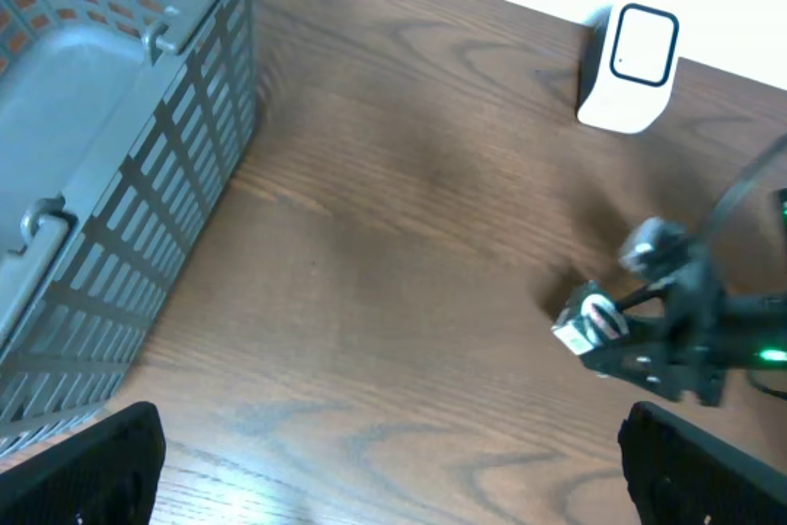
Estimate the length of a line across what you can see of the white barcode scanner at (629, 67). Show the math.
Actual size ≈ 9.8 cm
Edges: (585, 58), (672, 77)
Apparent size = √((672 − 585)² + (77 − 58)²) = 89 px
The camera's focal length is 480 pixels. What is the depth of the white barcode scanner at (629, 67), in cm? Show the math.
Depth = focal length × actual size ÷ apparent size = 480 × 9.8 ÷ 89 = 52.9 cm
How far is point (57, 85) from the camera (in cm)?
49.5
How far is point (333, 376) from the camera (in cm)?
46.6
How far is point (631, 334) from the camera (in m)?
0.396
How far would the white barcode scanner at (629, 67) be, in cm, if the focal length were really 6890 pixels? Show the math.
Depth = focal length × actual size ÷ apparent size = 6890 × 9.8 ÷ 89 = 758.7 cm
